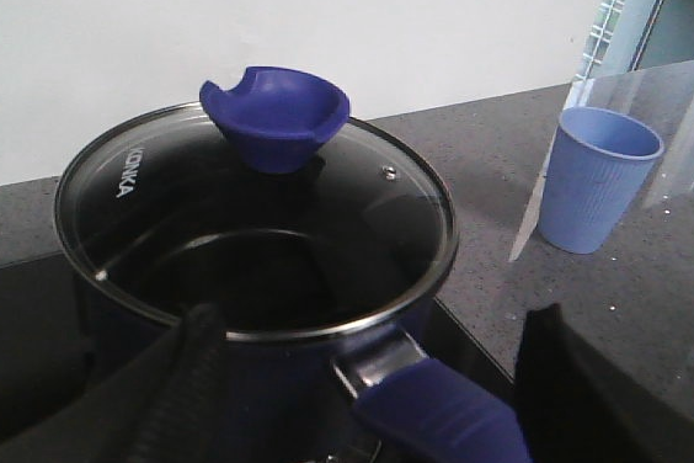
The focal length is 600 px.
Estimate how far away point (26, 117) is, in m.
0.454
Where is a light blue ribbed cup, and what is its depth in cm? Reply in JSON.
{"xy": [580, 198], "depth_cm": 48.0}
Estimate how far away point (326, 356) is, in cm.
21.8
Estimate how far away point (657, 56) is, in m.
1.731
